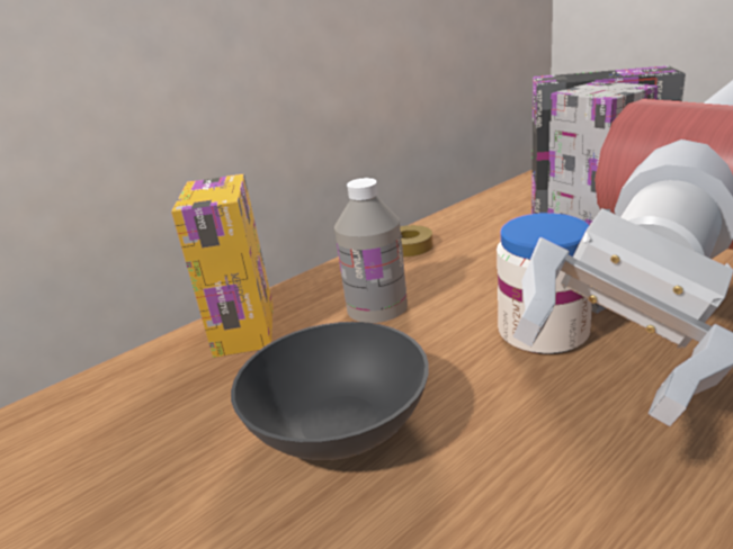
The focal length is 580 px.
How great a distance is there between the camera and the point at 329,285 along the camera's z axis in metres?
0.73

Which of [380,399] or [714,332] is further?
[380,399]

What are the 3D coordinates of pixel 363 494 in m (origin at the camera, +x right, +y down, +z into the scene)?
(-0.002, 0.159, 0.416)

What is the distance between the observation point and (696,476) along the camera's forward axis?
15.41 inches

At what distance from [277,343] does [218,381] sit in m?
0.09

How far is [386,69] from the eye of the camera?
109.5cm

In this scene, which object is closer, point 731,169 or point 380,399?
point 731,169

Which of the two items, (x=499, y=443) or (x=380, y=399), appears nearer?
(x=499, y=443)

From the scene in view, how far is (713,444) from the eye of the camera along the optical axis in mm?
415

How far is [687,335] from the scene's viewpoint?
11.59 inches

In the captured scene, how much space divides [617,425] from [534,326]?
22.7cm

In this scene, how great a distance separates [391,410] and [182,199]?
28.1 cm

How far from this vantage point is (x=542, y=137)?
625 mm

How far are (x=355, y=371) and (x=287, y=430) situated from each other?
83mm

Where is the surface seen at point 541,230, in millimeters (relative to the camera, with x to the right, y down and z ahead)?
(159, -40, 522)

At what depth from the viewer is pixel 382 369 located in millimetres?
518

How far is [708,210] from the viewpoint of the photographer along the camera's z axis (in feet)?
1.08
